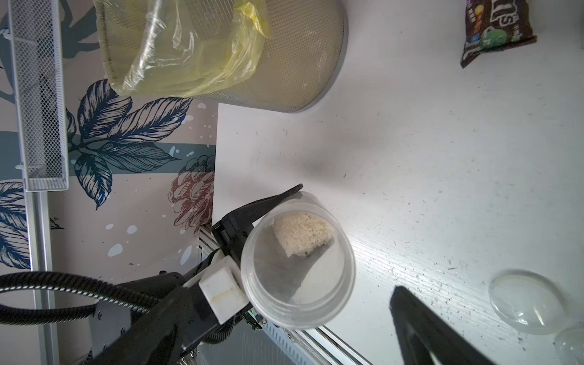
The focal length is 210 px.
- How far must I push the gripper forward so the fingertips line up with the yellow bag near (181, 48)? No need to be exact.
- 13 centimeters
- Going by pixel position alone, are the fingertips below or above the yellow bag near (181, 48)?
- below
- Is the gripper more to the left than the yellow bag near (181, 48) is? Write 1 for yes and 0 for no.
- 0
